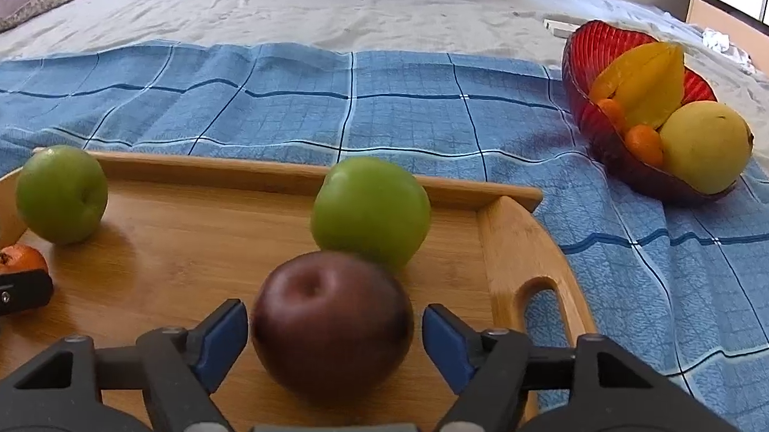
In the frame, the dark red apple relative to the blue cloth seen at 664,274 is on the left.
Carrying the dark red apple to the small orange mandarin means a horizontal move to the left in the frame.
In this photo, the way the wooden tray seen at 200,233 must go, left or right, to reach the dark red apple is right.
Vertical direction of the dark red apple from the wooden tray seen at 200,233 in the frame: down
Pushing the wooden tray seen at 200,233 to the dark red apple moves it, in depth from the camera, closer
